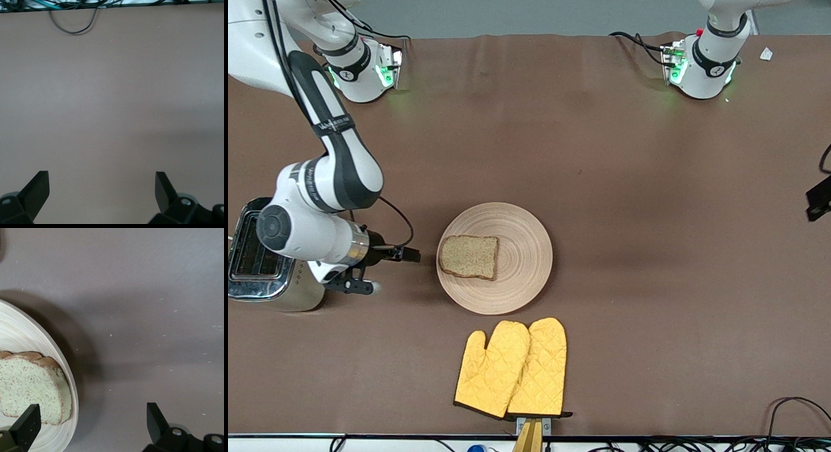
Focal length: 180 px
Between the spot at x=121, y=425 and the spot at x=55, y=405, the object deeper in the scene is the spot at x=121, y=425.
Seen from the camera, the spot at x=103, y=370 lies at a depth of 27.2 cm.
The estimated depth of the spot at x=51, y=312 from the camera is 26.3 cm.
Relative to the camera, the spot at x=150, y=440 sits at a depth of 28.8 cm.
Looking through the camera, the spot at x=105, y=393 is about 28.2 cm away.
